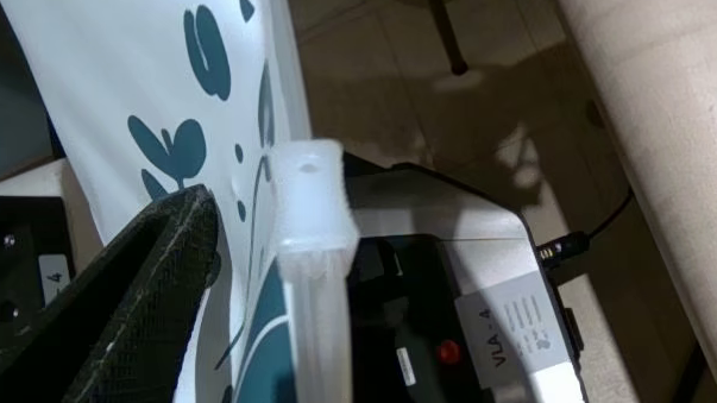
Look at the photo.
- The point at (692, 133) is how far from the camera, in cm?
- Around 29.8 cm
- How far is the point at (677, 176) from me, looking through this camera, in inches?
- Around 11.9 in
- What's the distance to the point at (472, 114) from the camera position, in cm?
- Around 113.2 cm
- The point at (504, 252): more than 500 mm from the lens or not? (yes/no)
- Yes
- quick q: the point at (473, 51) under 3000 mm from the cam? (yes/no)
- Yes
